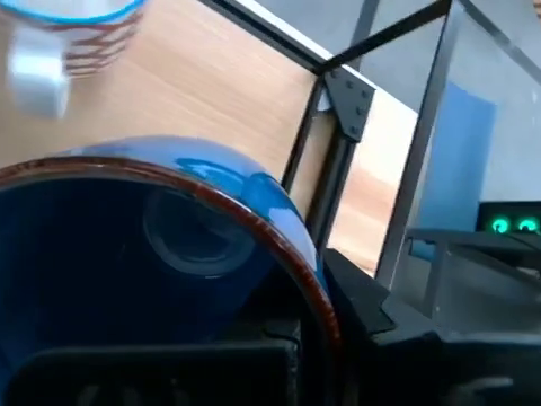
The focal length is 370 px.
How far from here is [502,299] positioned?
157.7 cm

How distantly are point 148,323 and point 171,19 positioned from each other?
21.8 cm

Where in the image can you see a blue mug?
(123, 244)

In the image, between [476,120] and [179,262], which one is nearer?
[179,262]

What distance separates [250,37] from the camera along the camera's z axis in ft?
0.95

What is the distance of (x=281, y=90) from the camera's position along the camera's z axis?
302 mm

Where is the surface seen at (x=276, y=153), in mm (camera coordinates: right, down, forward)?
(5, -40, 300)

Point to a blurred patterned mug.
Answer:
(61, 45)

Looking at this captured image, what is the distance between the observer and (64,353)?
3.5cm

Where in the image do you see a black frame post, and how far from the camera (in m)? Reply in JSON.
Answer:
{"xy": [336, 171], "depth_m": 0.359}

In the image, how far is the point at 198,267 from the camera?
145mm

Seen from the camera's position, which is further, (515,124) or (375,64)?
(515,124)

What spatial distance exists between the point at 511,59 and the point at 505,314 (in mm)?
1418

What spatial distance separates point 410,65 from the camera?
1595 millimetres

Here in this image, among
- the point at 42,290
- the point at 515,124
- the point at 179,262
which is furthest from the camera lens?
the point at 515,124

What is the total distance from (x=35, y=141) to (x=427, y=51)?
5.910 ft

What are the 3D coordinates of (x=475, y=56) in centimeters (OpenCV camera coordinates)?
(105.7, -75.4, 186.3)

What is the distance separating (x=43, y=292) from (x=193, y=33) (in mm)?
216

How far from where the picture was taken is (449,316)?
141.7 centimetres

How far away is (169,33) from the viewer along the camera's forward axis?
0.854ft
